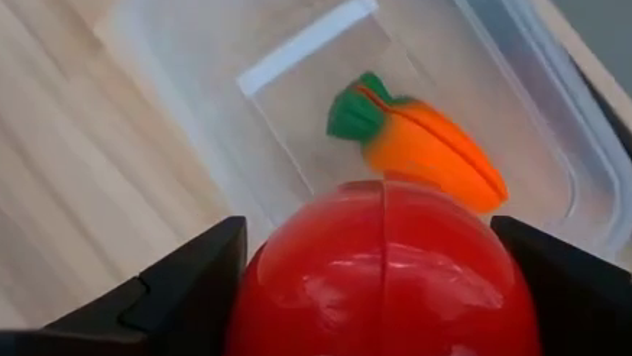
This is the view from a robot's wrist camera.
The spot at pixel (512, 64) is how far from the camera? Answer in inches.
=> 9.8 in
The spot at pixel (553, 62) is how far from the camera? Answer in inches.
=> 9.8 in
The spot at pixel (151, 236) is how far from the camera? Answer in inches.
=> 9.8 in
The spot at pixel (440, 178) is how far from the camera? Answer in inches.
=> 8.3 in
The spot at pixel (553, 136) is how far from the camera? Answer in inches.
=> 9.8 in
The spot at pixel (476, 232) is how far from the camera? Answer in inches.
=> 3.3 in
